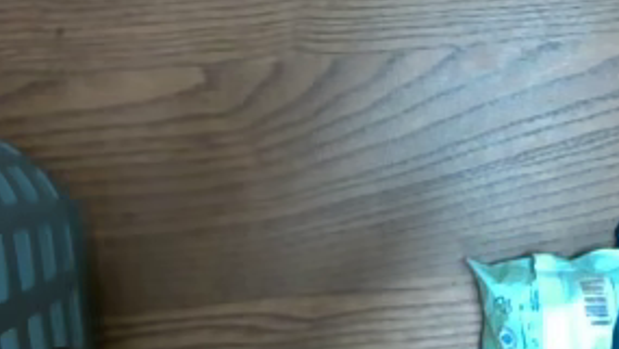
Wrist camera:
(1) I need the actual distance from the spot at (x=357, y=81) to the spot at (x=500, y=332), not the on-screen one.
Solution: 0.149 metres.
(2) The spot at (x=346, y=313) is how far from the camera?
Solution: 0.377 metres.
(3) How far would I have to move to get from the spot at (x=311, y=181) to the spot at (x=504, y=187) in a straight line?
Solution: 0.102 metres.
